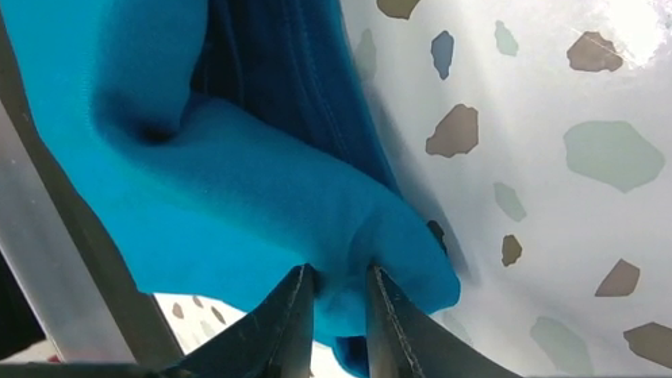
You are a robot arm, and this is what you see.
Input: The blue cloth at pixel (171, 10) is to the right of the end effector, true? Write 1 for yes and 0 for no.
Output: 0
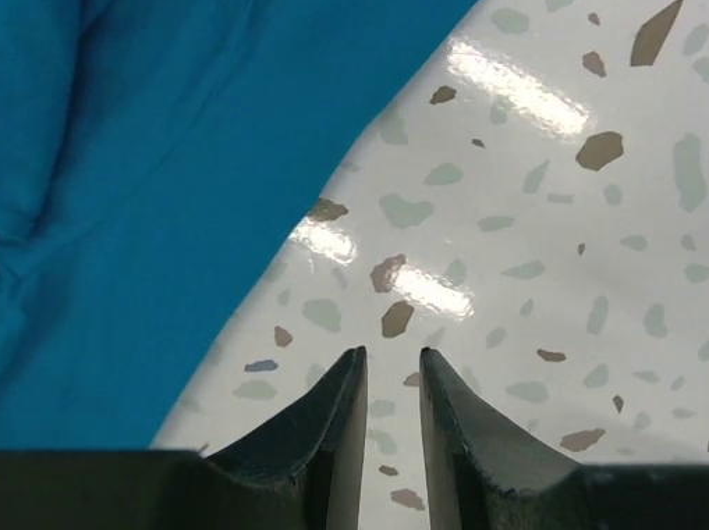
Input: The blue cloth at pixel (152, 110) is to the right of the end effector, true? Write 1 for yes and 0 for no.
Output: 0
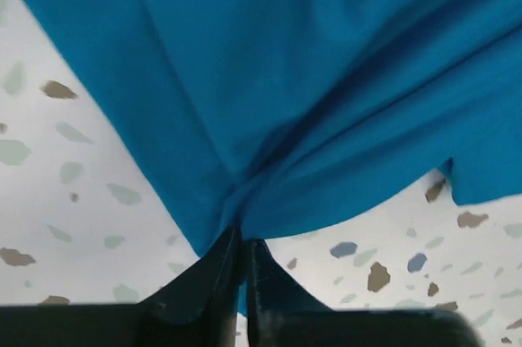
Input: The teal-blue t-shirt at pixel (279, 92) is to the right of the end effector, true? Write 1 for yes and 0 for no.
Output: 1
